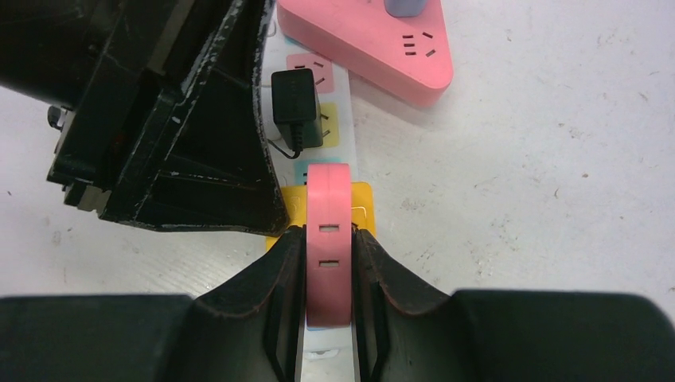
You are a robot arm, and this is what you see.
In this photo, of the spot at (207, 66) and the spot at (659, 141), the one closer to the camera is the spot at (207, 66).
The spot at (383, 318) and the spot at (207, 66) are 8.9cm apart.
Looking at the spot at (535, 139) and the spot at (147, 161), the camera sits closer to the spot at (147, 161).
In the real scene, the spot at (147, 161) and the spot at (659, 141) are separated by 37.3cm, point to point.
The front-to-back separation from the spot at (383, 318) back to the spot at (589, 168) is 21.1cm.
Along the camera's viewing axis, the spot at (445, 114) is 28.7cm out.
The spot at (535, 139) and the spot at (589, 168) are 4.9cm apart.
